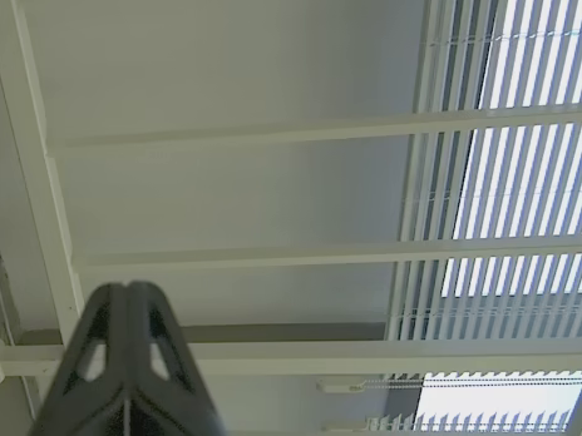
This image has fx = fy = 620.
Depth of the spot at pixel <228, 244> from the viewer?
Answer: Its depth is about 114.4 centimetres.
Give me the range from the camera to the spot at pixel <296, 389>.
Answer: Maybe 117.8 centimetres.
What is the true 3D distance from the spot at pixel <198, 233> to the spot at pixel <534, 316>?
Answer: Approximately 55.1 centimetres.
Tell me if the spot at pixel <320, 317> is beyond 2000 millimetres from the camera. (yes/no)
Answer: No.
